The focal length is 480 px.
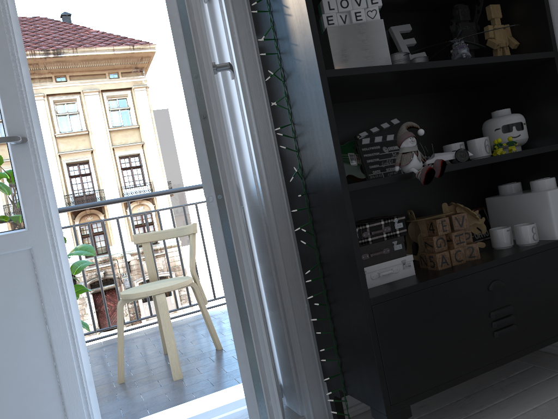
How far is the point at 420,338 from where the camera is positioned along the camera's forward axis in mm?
1317

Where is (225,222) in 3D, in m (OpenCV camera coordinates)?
(-0.12, 0.02, 1.09)

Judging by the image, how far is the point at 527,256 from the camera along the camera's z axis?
58.7 inches

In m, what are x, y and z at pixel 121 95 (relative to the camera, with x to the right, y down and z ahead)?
(-7.56, -5.66, 23.16)

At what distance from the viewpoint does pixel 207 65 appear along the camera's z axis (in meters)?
1.08

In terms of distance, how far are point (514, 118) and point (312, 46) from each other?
81cm

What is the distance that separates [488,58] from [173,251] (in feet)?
75.4

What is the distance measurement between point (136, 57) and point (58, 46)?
342 centimetres

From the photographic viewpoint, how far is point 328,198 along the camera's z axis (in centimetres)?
132

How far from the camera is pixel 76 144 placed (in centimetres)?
2226

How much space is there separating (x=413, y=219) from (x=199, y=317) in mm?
2406

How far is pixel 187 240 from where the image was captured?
44.4 m

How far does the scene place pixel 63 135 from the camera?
22049 millimetres

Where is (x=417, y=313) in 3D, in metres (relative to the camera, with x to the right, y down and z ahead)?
(0.38, 0.27, 1.32)

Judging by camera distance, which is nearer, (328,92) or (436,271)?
(328,92)

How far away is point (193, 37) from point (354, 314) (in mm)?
809

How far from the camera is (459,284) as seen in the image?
1379 mm

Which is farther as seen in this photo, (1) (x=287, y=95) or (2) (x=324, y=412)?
(2) (x=324, y=412)

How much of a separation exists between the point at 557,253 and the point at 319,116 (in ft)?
2.99

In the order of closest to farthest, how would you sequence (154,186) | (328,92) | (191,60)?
(191,60), (328,92), (154,186)

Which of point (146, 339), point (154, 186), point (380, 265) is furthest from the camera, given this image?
point (154, 186)

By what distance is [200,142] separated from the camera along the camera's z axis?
1.10 meters

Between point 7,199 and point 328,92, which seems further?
point 7,199
